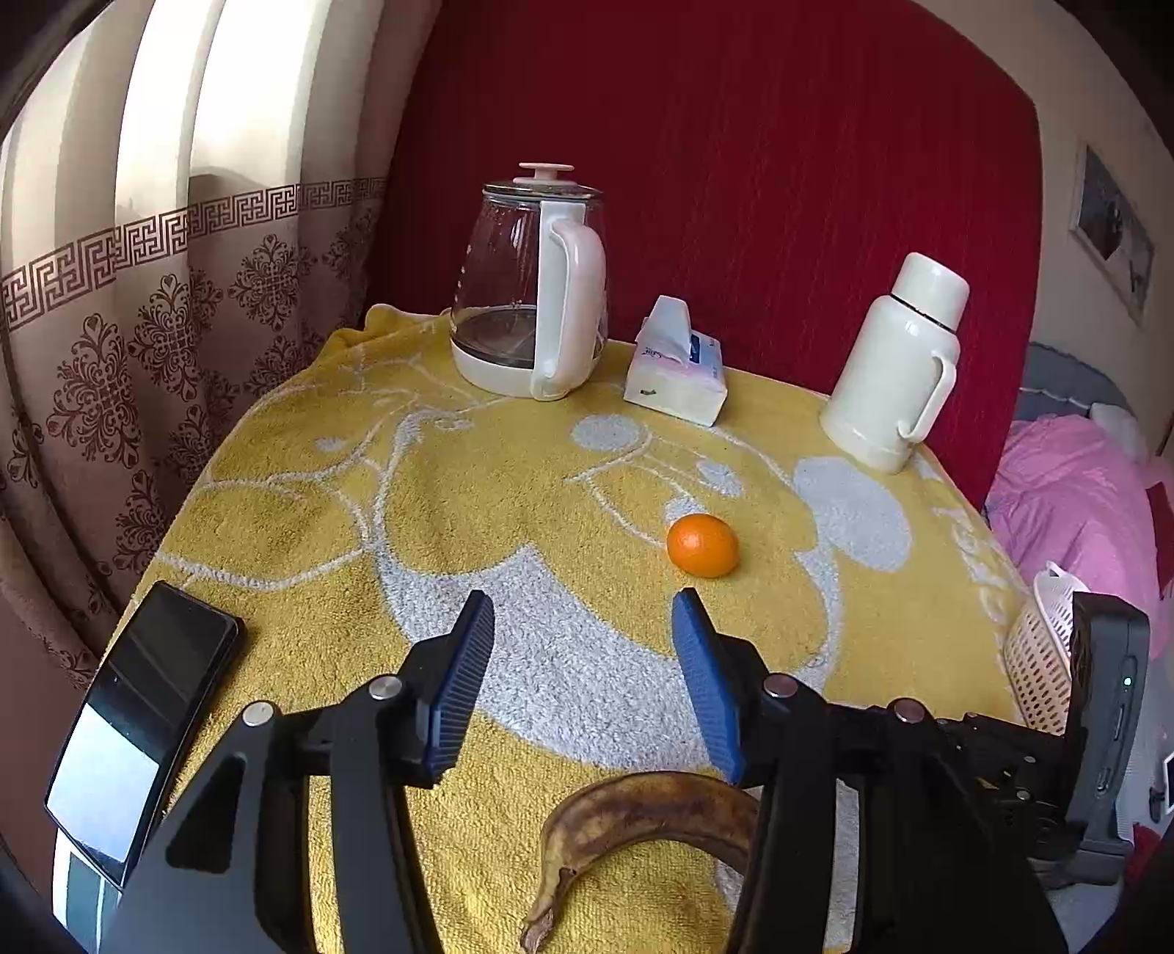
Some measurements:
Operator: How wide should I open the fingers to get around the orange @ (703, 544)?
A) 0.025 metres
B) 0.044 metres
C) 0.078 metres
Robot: B
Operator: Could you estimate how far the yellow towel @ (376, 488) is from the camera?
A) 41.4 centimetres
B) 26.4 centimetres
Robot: B
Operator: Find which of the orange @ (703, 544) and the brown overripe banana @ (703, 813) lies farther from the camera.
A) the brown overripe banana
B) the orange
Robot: B
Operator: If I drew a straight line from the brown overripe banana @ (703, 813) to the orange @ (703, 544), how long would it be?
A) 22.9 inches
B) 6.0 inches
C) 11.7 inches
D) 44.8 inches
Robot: B
